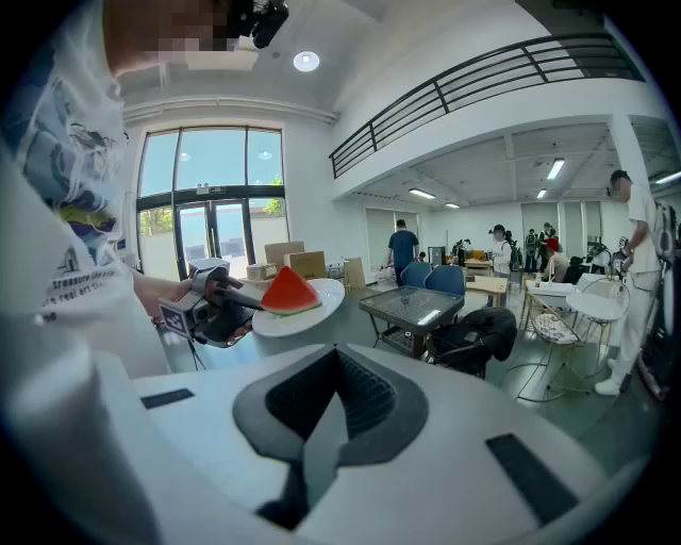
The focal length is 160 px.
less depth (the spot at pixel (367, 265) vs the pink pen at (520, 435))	Not in the image
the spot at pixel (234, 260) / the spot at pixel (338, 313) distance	2.47 metres
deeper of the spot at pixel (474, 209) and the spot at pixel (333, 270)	The spot at pixel (474, 209)
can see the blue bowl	No
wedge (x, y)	(289, 292)
